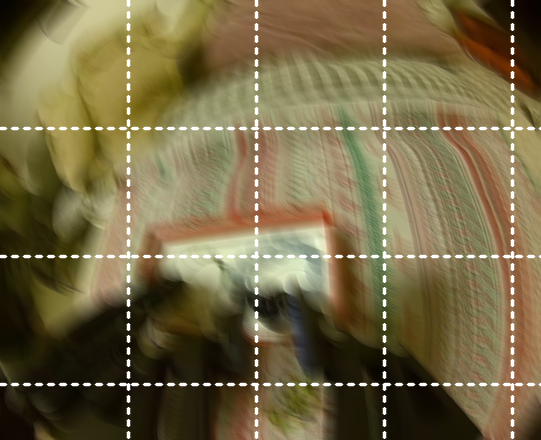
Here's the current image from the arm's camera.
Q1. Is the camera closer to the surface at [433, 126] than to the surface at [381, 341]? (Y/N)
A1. N

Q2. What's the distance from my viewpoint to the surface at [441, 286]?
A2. About 13.5 centimetres.

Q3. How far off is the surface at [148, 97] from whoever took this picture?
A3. 37.6 centimetres from the camera.

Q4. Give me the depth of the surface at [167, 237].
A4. Estimated at 19.5 centimetres.

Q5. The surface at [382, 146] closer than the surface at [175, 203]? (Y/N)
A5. Y

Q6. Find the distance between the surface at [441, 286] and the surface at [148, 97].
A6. Around 66.3 centimetres, point to point.

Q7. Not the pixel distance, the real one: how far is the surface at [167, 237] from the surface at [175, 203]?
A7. 9.9 centimetres

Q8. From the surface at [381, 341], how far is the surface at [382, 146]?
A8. I get 22.1 centimetres.

